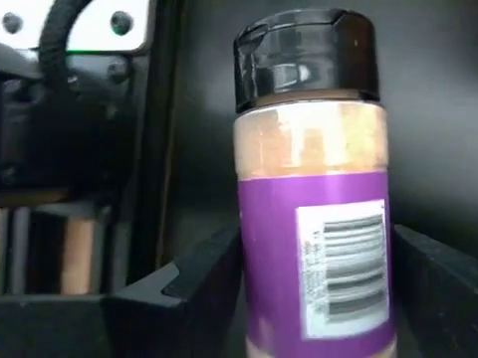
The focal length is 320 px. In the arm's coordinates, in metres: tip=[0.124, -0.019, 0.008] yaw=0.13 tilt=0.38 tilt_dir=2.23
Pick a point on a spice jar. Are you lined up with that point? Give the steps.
Spice jar: at (313, 170)
Spot straight below the gripper: (307, 238)
Offset right in the picture ≈ 0.005 m
Offset up in the picture ≈ 0.023 m
Picture right, in the arm's axes = (cos(yaw), sin(yaw)) = (cos(0.13), sin(0.13)) = (0.992, 0.130)
Picture up, in the arm's axes = (-sin(yaw), cos(yaw)) = (-0.130, 0.992)
Move = offset right × picture right + offset up × picture up = 0.005 × (0.992, 0.130) + 0.023 × (-0.130, 0.992) = (0.002, 0.023) m
Target = tip + move = (0.124, -0.019) + (0.002, 0.023) = (0.126, 0.004) m
Length of the move = √(0.002² + 0.023²) = 0.023 m
Lined up (within 0.02 m)? 0.023 ≥ 0.02, so no
